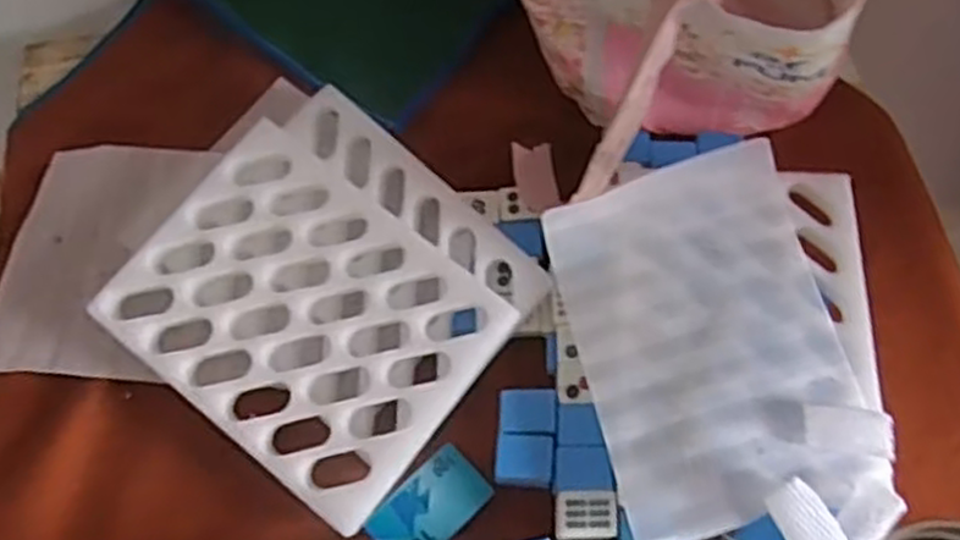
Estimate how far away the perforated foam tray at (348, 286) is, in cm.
70.6
